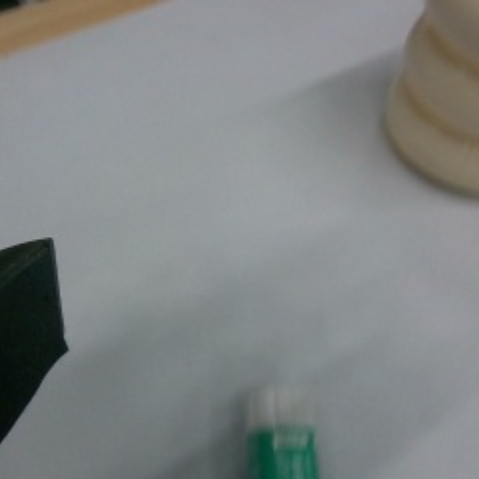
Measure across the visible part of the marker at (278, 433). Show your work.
True size: about 2.3 cm
Endpoints: (246, 433), (314, 433)
Apparent size = 314 - 246 = 68 px
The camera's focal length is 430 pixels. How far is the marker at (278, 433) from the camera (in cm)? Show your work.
Depth = focal length * true size / apparent size = 430 * 2.3 / 68 = 14.5 cm
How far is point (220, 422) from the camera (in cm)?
16.8
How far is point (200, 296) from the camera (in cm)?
19.8
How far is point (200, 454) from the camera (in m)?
0.162
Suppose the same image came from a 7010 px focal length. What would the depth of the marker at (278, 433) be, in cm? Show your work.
Depth = focal length * true size / apparent size = 7010 * 2.3 / 68 = 237.1 cm
